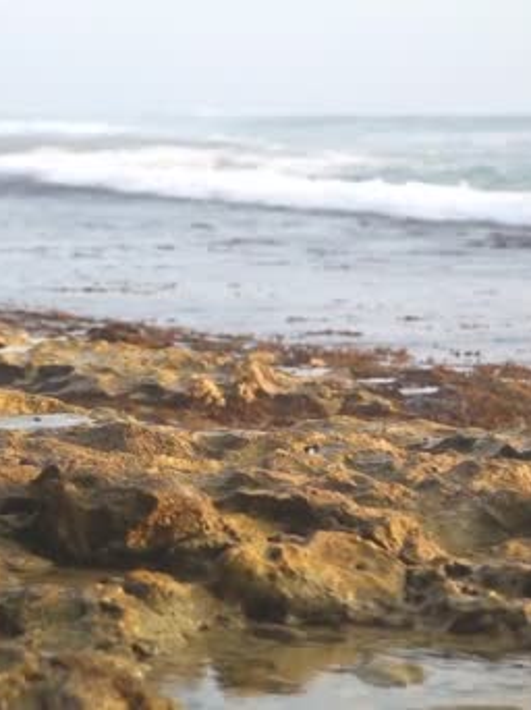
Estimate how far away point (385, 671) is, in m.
5.953
